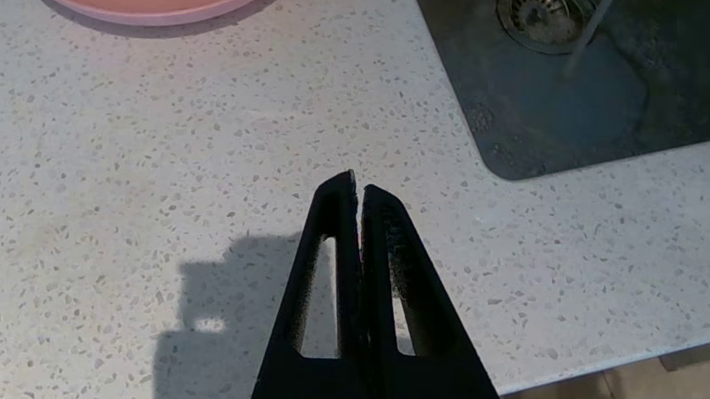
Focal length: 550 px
### Using depth, how far is pixel (41, 101) from pixel (197, 7)?
a: 100 millimetres
b: 214 millimetres
a

### I'd like the distance from the camera to pixel (401, 91).
a: 1432 millimetres
b: 676 millimetres
c: 3035 millimetres
d: 319 millimetres
d

### how far away is pixel (1, 6) from the camera in this shot
a: 37 millimetres
b: 312 millimetres
c: 153 millimetres
d: 75 millimetres
b

### Can you tell how far pixel (294, 195) is from the camera?
a: 282 millimetres
b: 143 millimetres
a

### Would you say pixel (590, 184) lies more than 200 millimetres from where the camera is?
a: Yes
b: No
a

### How far is pixel (197, 7) from where the picture was taken?
a: 299 millimetres
b: 540 millimetres
a

### What's the camera's distance to pixel (41, 101)?
a: 288 millimetres
b: 860 millimetres
c: 498 millimetres
d: 1485 millimetres
a

### More than 100 millimetres between the camera and pixel (41, 182)?
a: No
b: Yes
b

